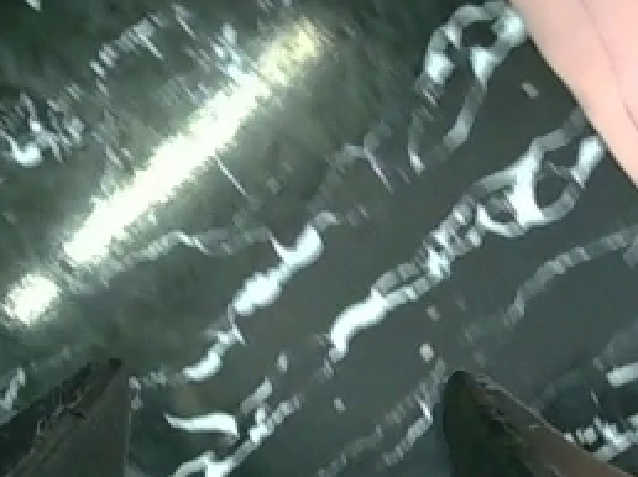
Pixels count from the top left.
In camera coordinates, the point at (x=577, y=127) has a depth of 0.25 m.
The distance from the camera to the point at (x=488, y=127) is 0.24 m.
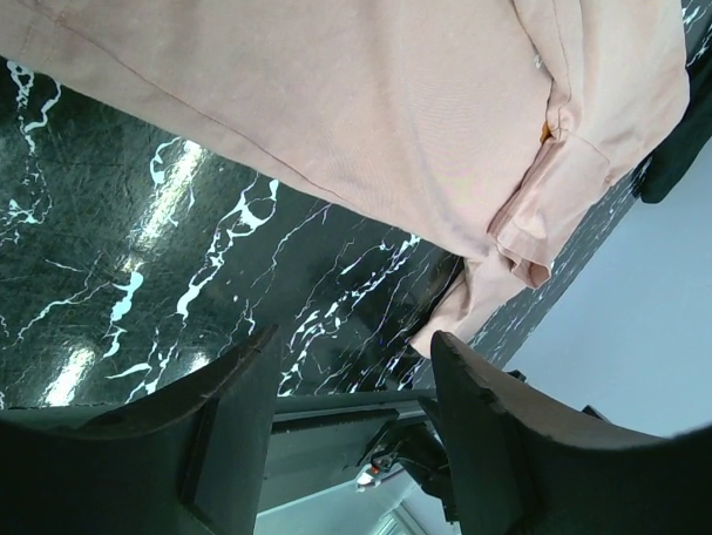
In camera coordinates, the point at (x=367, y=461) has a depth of 0.60 m.
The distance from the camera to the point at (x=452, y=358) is 0.12 m.
